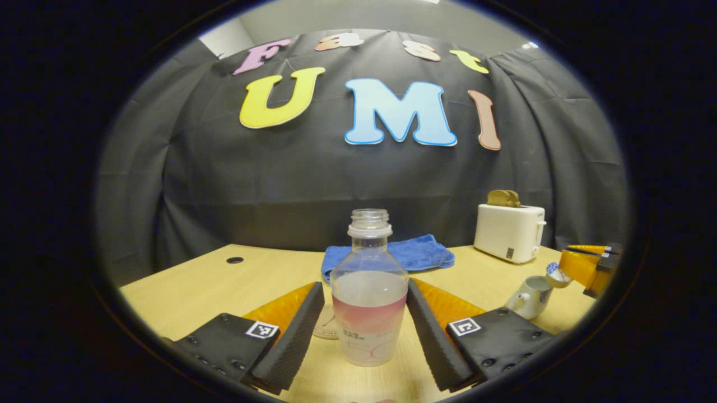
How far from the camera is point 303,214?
562 mm

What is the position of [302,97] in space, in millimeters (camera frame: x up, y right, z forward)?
(442, -201, 516)

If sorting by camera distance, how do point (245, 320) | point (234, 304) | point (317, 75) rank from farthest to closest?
1. point (317, 75)
2. point (234, 304)
3. point (245, 320)

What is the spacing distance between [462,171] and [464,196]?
0.097 metres

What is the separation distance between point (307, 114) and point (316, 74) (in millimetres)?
236

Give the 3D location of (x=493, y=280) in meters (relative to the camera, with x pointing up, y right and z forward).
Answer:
(-0.201, 0.319, 0.293)

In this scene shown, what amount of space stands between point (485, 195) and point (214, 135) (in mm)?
1120

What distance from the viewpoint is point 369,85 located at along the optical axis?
19.89 inches

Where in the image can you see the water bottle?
(369, 288)

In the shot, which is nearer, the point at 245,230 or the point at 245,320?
the point at 245,320

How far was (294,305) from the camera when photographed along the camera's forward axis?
101mm

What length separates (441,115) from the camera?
0.510 meters

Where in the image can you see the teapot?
[530, 296]

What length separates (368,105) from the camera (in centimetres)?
50.8

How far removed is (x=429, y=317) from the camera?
3.18 inches

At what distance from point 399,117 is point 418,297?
1.881ft

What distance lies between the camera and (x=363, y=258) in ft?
0.413

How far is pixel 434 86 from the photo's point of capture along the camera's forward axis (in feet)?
1.652

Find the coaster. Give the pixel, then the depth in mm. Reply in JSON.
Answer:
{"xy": [325, 327], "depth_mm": 212}

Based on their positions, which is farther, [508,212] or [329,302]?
[508,212]
